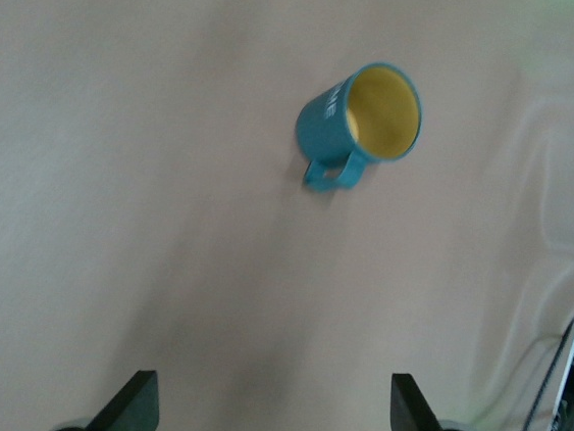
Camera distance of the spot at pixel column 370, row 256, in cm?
Its depth is about 42.7 cm.
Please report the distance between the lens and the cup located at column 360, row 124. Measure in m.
The depth is 0.389 m.
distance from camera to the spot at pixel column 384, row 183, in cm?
Approximately 43.7 cm.
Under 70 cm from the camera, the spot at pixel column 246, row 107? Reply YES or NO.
YES
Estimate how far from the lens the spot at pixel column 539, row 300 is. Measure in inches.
The camera is 21.8 in from the spot at pixel column 539, row 300.
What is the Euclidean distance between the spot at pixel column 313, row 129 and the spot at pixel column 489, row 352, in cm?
39.0 cm or so.
